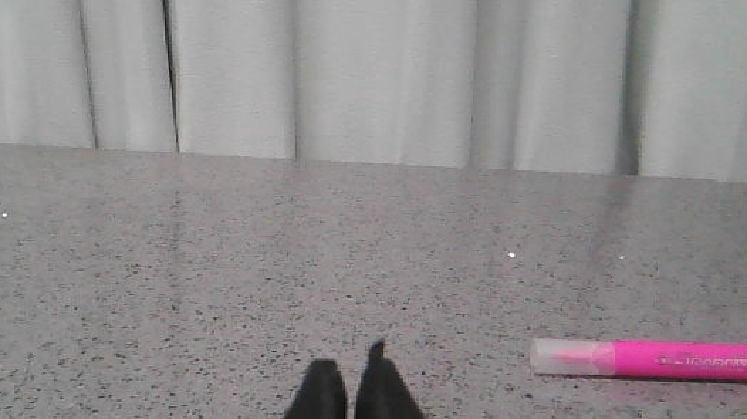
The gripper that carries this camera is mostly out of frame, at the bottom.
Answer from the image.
(1) Are my finger tips less than 4 inches off from the pen?
Solution: nope
